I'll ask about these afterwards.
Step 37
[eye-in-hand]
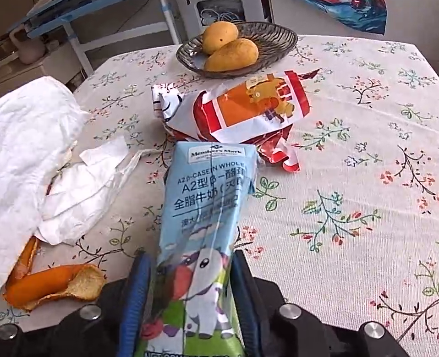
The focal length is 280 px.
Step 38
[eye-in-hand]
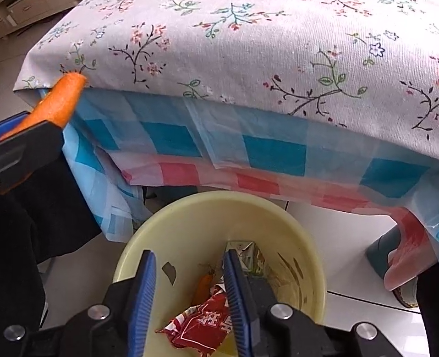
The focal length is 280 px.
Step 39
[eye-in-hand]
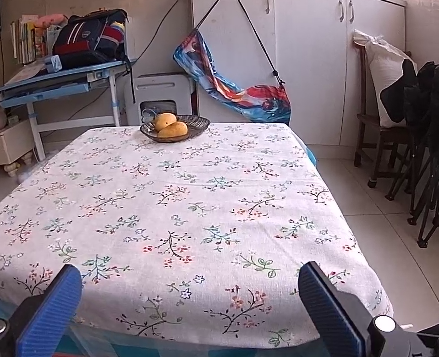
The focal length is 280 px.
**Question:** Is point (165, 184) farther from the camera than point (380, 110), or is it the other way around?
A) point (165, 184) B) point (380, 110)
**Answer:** B) point (380, 110)

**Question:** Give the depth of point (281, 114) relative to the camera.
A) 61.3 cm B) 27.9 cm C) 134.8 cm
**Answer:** C) 134.8 cm

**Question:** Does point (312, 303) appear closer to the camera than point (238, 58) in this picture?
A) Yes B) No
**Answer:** A) Yes

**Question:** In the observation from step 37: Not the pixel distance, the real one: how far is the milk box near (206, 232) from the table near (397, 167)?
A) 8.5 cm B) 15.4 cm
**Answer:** B) 15.4 cm

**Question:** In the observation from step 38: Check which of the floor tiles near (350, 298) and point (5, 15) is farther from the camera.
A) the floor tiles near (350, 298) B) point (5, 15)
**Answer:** B) point (5, 15)

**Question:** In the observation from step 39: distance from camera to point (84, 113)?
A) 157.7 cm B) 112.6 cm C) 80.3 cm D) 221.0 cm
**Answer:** A) 157.7 cm

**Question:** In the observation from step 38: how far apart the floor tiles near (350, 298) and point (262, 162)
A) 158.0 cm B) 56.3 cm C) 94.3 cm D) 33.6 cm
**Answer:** D) 33.6 cm

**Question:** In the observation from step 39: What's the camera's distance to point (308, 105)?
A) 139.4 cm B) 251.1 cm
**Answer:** A) 139.4 cm

